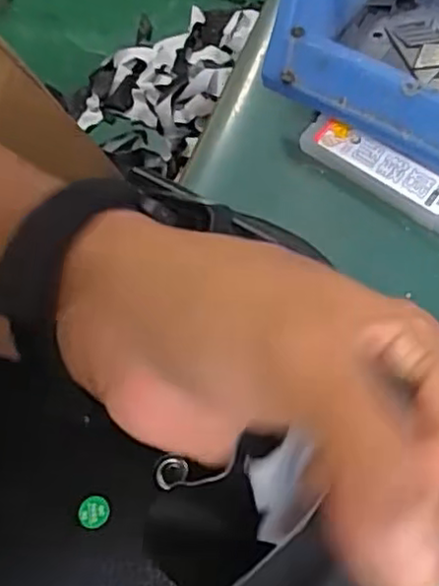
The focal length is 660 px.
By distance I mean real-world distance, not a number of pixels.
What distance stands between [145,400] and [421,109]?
0.189m

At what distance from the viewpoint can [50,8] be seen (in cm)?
147.6

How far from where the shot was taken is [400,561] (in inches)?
4.86

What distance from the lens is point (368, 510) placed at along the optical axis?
12.4cm

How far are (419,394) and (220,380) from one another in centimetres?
4.6

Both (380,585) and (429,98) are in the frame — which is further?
(429,98)

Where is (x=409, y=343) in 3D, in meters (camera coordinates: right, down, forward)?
(0.047, 0.012, 0.157)

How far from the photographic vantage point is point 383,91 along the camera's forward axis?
0.292 metres

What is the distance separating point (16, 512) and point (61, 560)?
0.024 m

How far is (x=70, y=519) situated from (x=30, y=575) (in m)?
0.020

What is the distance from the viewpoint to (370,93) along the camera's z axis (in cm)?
29.6

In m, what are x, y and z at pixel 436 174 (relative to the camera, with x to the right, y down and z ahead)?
(0.103, -0.056, 0.295)

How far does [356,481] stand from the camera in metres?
0.125

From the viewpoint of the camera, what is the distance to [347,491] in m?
0.126

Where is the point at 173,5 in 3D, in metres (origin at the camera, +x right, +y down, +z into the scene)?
(-0.090, -0.615, 1.421)

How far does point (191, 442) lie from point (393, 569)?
0.071 m

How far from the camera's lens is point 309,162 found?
33.4 centimetres

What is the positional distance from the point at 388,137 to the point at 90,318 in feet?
0.606

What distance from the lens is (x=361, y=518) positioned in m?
0.125
